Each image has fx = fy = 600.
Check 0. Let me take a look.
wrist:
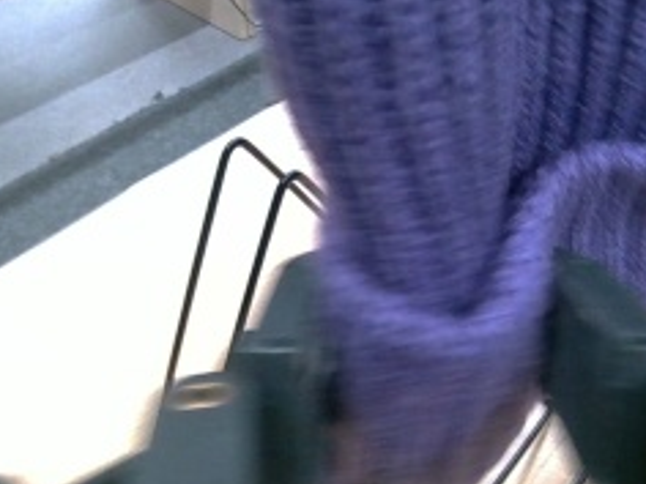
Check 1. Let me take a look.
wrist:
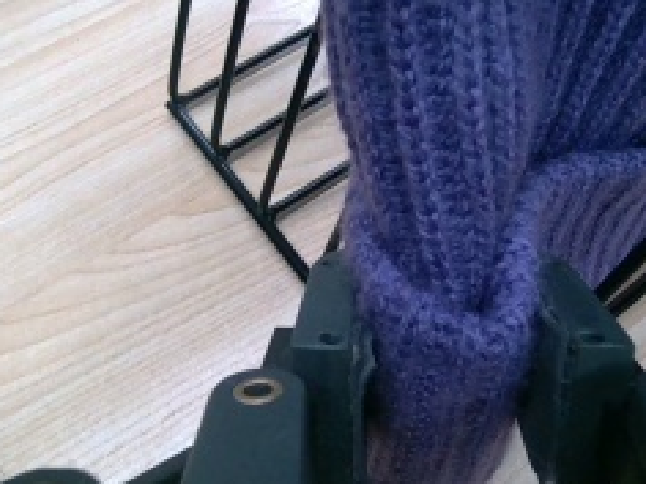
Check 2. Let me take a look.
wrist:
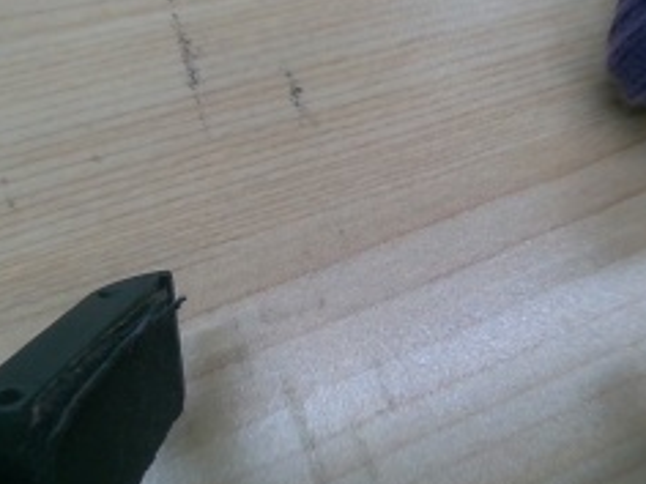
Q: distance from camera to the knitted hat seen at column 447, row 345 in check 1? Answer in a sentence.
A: The knitted hat seen at column 447, row 345 in check 1 lies at roughly 2.7 in from the camera.
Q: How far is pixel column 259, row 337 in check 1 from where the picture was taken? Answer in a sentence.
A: Pixel column 259, row 337 in check 1 lies at roughly 7.3 in from the camera.
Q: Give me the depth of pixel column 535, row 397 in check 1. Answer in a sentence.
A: The photo places pixel column 535, row 397 in check 1 at a depth of 3.0 in.
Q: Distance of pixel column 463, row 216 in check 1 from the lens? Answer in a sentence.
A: Relative to the camera, pixel column 463, row 216 in check 1 sits at a depth of 2.7 in.
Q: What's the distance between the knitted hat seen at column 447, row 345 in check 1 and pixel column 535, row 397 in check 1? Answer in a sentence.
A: The Euclidean distance from the knitted hat seen at column 447, row 345 in check 1 to pixel column 535, row 397 in check 1 measures 0.7 in.
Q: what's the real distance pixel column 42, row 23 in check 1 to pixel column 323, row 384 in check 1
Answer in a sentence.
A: Pixel column 42, row 23 in check 1 and pixel column 323, row 384 in check 1 sit about 9.7 in from each other.
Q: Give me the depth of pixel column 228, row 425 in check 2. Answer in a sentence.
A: Pixel column 228, row 425 in check 2 lies at roughly 4.3 in from the camera.
